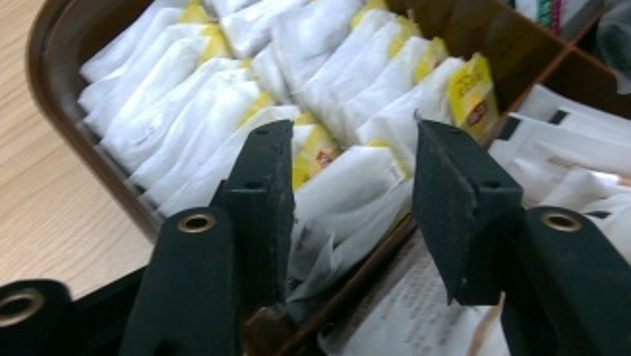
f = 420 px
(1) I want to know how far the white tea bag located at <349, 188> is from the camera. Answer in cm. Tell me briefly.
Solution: It's roughly 12.9 centimetres from the lens.
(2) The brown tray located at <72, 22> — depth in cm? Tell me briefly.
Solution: Somewhere near 13.5 centimetres.
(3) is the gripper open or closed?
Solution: open
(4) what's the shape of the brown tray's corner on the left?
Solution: it's rounded.
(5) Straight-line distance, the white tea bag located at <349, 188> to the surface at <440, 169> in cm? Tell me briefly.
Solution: It comes to 4.4 centimetres.
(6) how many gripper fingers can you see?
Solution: two
